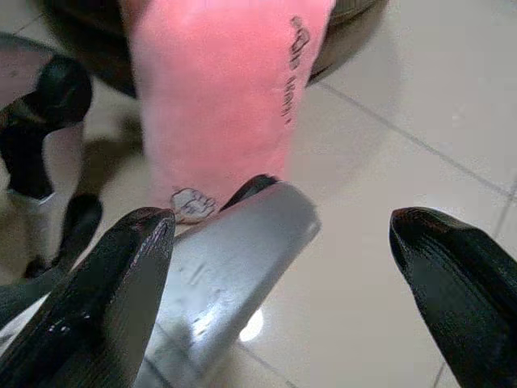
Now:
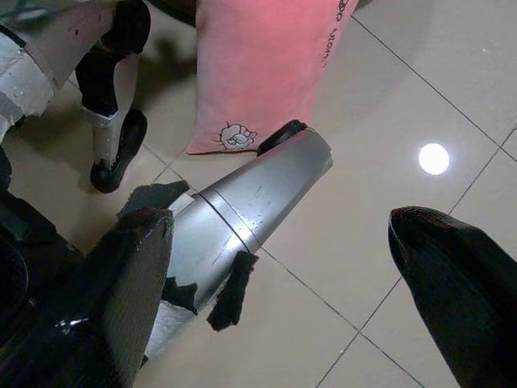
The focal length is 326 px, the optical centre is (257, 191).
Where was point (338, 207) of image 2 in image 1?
[336, 288]
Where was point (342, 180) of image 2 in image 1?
[336, 254]
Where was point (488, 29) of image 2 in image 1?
[460, 84]
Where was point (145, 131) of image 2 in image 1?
[99, 218]
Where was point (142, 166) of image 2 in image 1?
hidden
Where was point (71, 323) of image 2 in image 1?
on the gripper
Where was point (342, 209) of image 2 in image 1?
[342, 290]
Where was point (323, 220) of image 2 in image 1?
[320, 307]
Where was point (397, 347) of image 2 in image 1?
out of view
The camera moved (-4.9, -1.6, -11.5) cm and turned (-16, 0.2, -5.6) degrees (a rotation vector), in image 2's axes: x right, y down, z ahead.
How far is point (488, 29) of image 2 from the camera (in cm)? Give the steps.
Same point in image 1: (460, 84)
Lens distortion: small
With the camera's turn undone = (460, 84) rotated by (16, -0.2, 5.6) degrees = (502, -5)
Disparity in y = -5 - 29 = -34 px
Pixels from centre = -5 - 191 = -196 px
Depth = (focal length · move down - pixels from centre · move ahead) / disparity = (326 · (-1.6) - (-196) · (-11.5)) / (-34) = (-521.6 - 2254) / (-34) = -2775.6 / (-34) = 81.6 cm
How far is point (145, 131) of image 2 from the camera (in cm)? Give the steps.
Same point in image 1: (99, 218)
Lens distortion: small
With the camera's turn undone = (99, 218) rotated by (16, -0.2, 5.6) degrees = (97, 110)
Disparity in x = 97 - 145 = -48 px
Pixels from centre = 97 - 257 = -160 px
Depth = (focal length · move right - pixels from centre · move ahead) / disparity = (326 · (-4.9) - (-160) · (-11.5)) / (-48) = (-1597.4 - 1840) / (-48) = -3437.4 / (-48) = 71.6 cm
